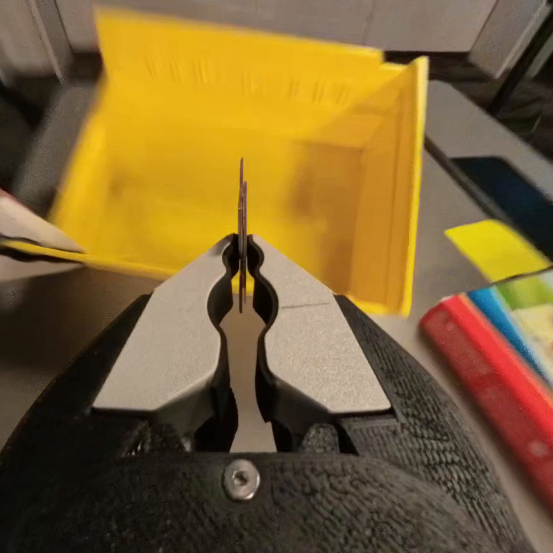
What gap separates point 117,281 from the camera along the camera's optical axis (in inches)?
11.42

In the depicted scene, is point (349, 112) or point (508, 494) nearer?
point (508, 494)

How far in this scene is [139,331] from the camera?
80 mm

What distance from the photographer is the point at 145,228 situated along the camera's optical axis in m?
0.297

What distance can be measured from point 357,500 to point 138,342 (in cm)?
5.7

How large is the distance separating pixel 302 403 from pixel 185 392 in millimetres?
25

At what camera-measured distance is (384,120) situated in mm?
297

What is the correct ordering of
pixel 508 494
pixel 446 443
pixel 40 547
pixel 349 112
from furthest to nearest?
1. pixel 349 112
2. pixel 508 494
3. pixel 446 443
4. pixel 40 547

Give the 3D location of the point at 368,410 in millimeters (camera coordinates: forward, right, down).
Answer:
(68, 18, 28)

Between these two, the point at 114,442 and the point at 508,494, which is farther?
the point at 508,494

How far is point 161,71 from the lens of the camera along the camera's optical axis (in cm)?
28.4

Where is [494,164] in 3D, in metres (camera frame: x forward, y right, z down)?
(0.495, 0.321, -0.169)

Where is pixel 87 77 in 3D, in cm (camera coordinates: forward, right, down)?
(194.6, -131.0, -137.2)

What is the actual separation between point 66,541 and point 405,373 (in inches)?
2.75

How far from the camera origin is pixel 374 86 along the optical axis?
0.904 ft

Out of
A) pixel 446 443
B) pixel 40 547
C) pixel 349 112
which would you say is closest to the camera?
pixel 40 547

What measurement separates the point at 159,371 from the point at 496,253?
41.4 centimetres

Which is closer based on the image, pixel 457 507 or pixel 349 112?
pixel 457 507

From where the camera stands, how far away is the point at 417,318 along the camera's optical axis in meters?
0.312

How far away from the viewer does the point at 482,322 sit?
0.887ft

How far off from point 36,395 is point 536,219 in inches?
22.55

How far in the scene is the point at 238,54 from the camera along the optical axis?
266mm

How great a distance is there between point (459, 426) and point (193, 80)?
0.336 meters
